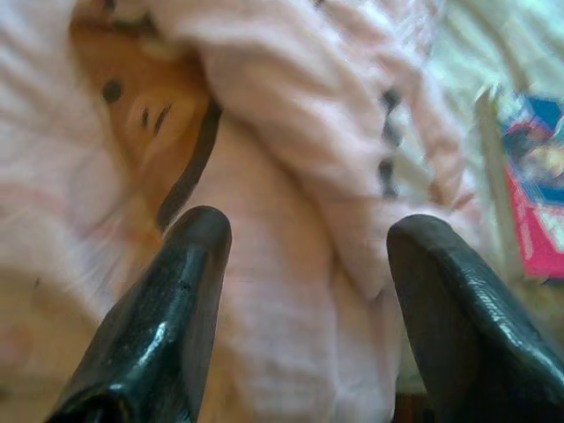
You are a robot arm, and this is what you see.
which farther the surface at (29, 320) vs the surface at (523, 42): the surface at (523, 42)
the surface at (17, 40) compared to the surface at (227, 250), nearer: the surface at (227, 250)
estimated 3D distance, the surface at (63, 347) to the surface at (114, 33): 17.8 centimetres
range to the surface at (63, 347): 18.1 centimetres
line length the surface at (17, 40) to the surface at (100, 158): 9.5 centimetres
